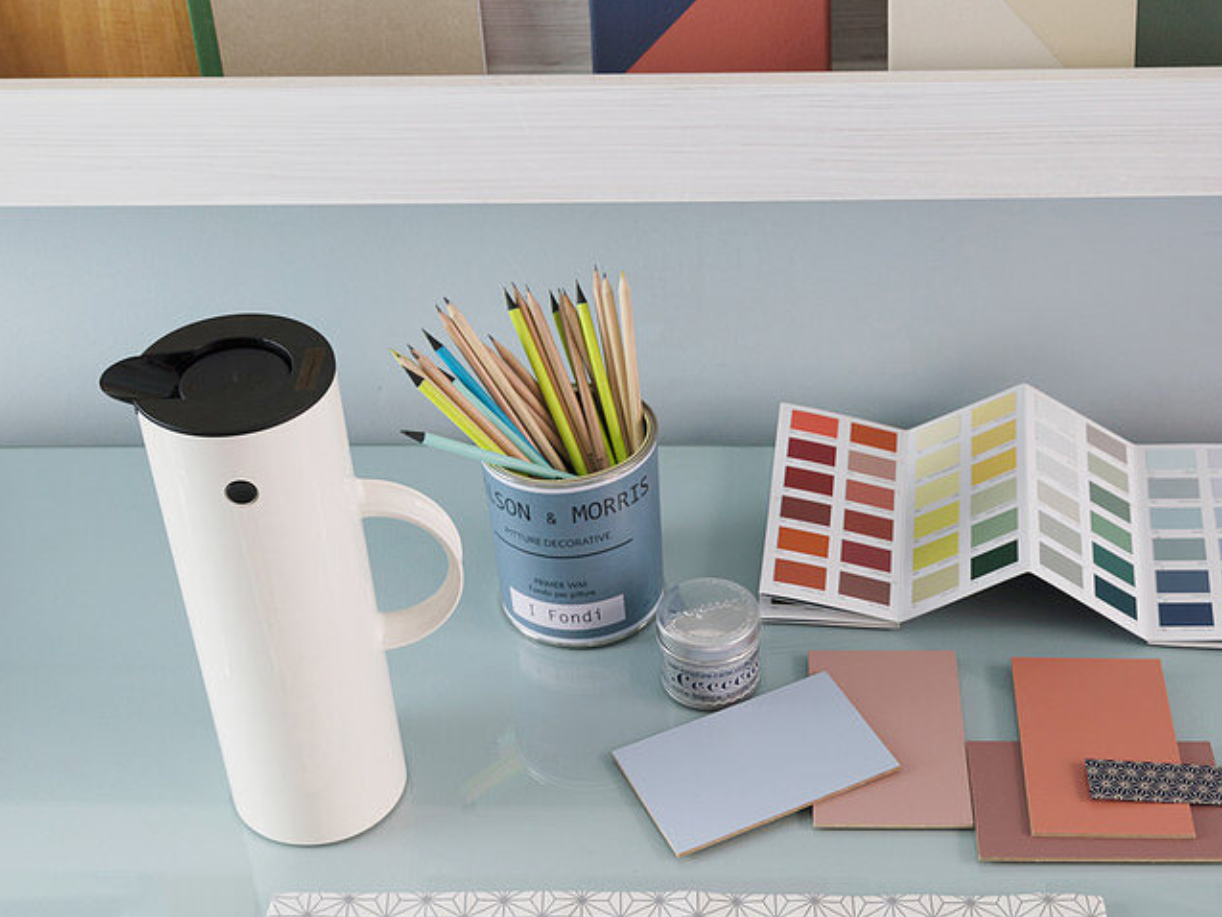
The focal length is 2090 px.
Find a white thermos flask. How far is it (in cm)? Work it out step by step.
Location: (281, 568)
Edge pixels: (217, 315), (344, 839)
Size in pixels = sqrt((344 - 217)^2 + (839 - 315)^2) = 539 px
Physical size ≈ 27.7 cm
Distance from the camera = focal length * physical size / size in pixels = 2090 * 27.7 / 539 = 107.4 cm
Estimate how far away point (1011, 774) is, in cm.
119.0
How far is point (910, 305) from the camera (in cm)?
141.0
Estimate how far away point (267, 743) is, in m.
1.132
